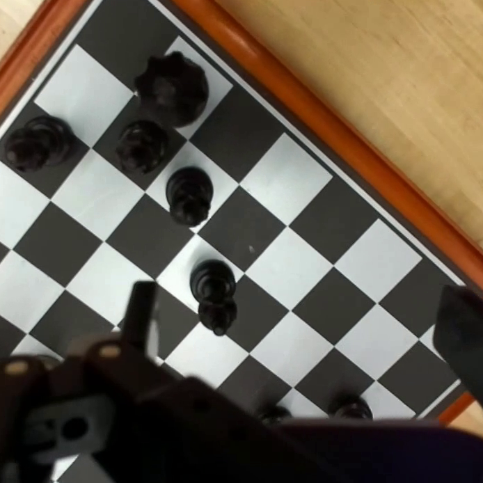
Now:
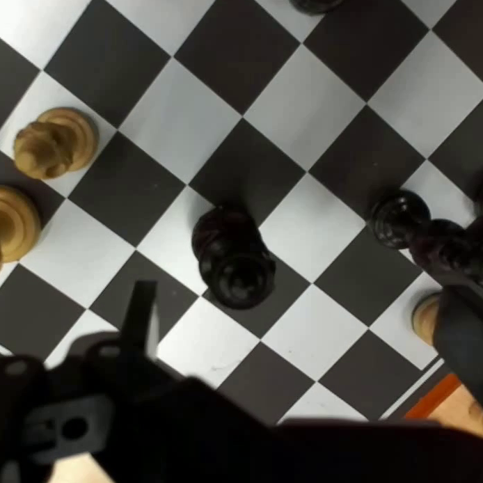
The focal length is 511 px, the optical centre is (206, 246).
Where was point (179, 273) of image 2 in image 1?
hidden
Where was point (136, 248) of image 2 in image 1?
hidden
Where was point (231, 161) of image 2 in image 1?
hidden
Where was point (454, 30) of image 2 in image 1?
[308, 312]
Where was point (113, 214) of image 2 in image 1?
hidden
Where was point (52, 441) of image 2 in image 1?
on the gripper
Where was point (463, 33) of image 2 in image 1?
[314, 313]
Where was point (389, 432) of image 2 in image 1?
on the gripper
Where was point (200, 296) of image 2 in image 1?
hidden
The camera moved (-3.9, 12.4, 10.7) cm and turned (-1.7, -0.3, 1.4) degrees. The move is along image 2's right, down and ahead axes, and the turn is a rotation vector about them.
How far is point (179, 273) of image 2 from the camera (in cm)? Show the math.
Match in image 1: hidden, so can't triangulate
Depth ≈ 25.0 cm
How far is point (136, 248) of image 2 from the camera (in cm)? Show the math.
Match in image 1: hidden, so can't triangulate
Depth ≈ 24.5 cm
